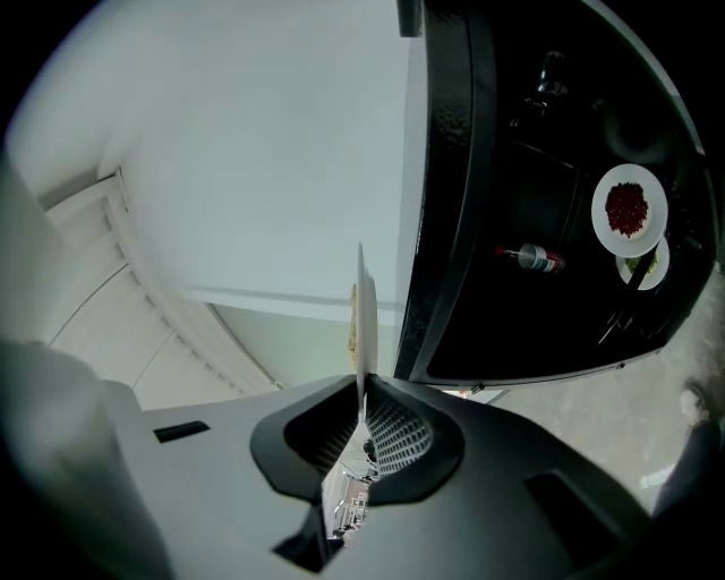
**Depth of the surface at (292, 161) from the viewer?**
14.1 in

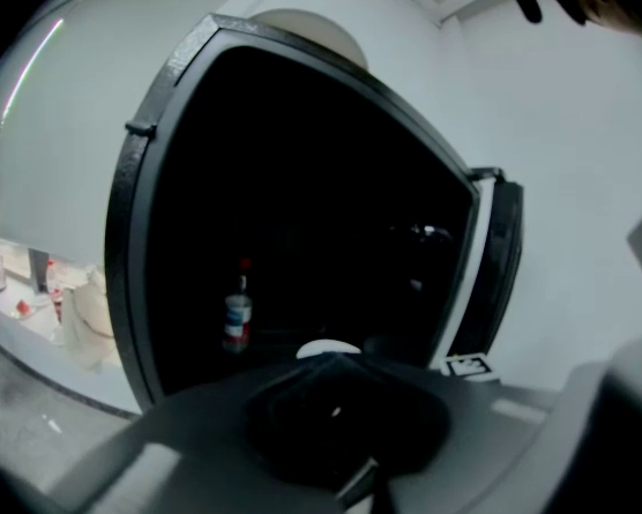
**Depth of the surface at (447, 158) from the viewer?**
6.0 in

